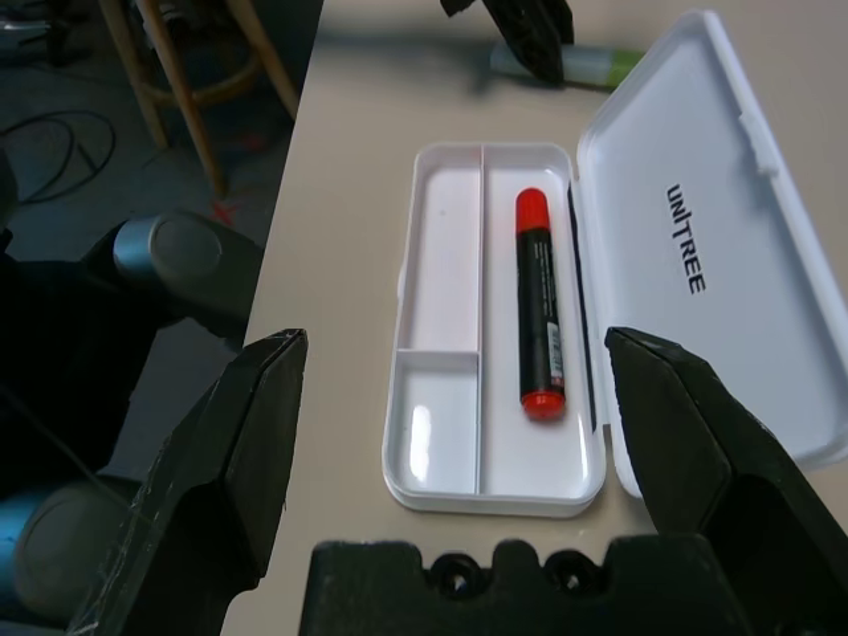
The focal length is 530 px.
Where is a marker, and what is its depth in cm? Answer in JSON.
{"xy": [539, 350], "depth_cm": 22.1}
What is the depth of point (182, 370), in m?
1.014
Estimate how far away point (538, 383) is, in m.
0.212
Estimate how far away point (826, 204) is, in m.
0.273
